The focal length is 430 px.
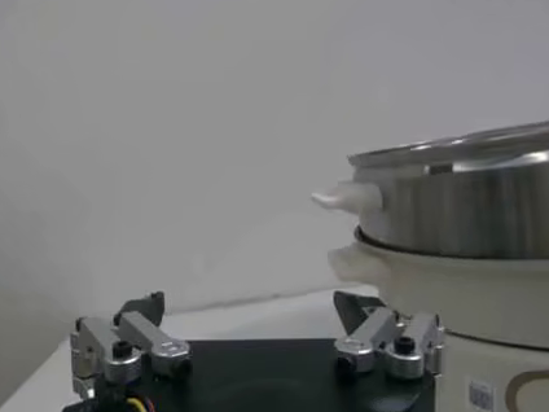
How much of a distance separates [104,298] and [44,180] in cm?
22.1

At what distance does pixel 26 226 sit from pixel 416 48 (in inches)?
26.80

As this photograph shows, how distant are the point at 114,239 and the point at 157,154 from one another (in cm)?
15.8

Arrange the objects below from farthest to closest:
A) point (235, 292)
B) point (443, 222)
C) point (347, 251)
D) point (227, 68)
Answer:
point (235, 292)
point (227, 68)
point (347, 251)
point (443, 222)

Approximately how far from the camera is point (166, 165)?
670mm

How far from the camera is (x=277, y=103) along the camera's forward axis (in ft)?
2.180

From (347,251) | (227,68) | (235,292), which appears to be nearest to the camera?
(347,251)

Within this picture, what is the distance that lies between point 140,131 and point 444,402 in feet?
1.781

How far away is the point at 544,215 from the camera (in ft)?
0.830

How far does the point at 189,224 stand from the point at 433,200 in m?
0.466

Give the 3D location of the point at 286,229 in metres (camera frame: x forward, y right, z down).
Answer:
(0.698, 0.018, 0.039)

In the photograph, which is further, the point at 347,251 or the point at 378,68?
the point at 378,68

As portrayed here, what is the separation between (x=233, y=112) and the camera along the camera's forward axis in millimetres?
663

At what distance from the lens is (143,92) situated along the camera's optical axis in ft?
2.133

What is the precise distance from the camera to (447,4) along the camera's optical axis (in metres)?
0.657

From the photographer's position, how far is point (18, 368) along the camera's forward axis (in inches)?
27.97

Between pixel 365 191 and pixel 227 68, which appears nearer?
pixel 365 191

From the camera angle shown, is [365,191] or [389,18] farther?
[389,18]

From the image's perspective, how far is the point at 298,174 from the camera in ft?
2.246

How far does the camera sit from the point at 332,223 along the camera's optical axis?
27.58 inches

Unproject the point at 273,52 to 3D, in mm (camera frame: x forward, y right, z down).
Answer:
(651, -3, -233)

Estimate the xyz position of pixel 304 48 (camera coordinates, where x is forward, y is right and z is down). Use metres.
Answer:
(0.652, 0.044, -0.237)

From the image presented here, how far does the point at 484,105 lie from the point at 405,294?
0.471 m
